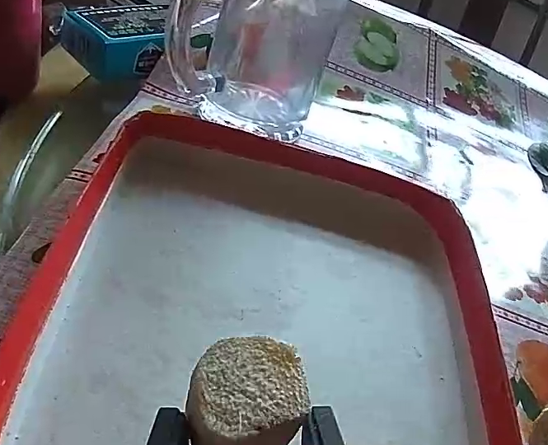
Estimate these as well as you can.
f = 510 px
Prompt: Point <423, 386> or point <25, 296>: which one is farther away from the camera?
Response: For point <423, 386> versus point <25, 296>, the deeper object is point <423, 386>.

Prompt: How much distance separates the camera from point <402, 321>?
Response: The camera sees point <402, 321> at a depth of 25.7 centimetres.

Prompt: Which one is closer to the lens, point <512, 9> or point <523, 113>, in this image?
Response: When point <512, 9> and point <523, 113> are compared by distance to the camera, the closer is point <523, 113>.

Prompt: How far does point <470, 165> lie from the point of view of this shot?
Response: The z-distance from the camera to point <470, 165> is 42.8 centimetres.

